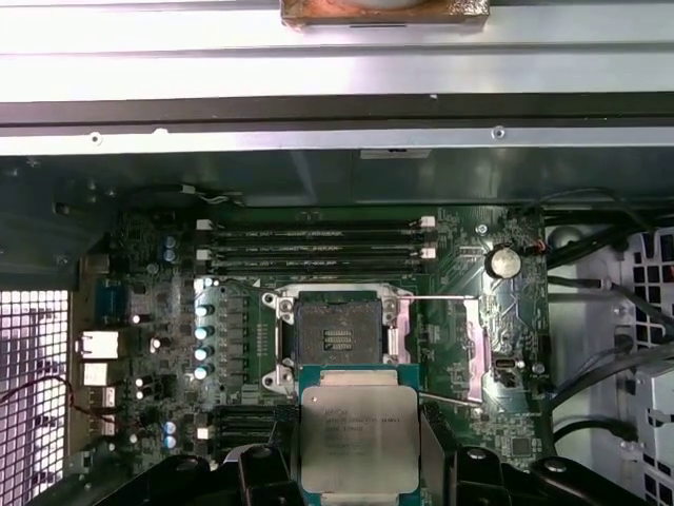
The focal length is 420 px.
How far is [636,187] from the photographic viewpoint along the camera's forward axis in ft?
0.802

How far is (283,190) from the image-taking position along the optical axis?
0.257 metres

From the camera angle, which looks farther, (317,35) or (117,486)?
(317,35)

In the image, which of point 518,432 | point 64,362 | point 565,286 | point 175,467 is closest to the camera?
point 175,467

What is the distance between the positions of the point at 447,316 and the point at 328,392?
0.153 m

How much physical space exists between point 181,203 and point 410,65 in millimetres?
197

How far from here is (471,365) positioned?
234mm

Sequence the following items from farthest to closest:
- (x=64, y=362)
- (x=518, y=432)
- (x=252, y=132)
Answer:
(x=518, y=432) → (x=64, y=362) → (x=252, y=132)

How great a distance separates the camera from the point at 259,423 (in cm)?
27.8

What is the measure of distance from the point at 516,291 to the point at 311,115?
207 mm

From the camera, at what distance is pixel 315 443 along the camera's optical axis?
5.92 inches

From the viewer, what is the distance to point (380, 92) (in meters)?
0.314

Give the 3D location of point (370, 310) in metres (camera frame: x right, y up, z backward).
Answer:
(0.024, -0.035, -0.280)

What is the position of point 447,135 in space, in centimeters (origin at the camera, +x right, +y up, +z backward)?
(3.8, 4.1, -14.0)

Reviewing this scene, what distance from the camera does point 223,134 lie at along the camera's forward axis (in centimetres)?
14.2

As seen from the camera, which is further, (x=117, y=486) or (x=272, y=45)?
(x=272, y=45)

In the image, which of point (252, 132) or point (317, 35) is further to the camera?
point (317, 35)

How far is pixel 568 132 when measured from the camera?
0.138 metres

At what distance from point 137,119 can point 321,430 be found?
0.127 meters

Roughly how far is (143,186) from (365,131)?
153mm

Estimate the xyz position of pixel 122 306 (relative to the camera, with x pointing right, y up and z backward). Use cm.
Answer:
(-14.6, -3.4, -28.6)

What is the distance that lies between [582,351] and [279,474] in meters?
0.272

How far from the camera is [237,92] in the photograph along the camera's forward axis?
0.314 metres
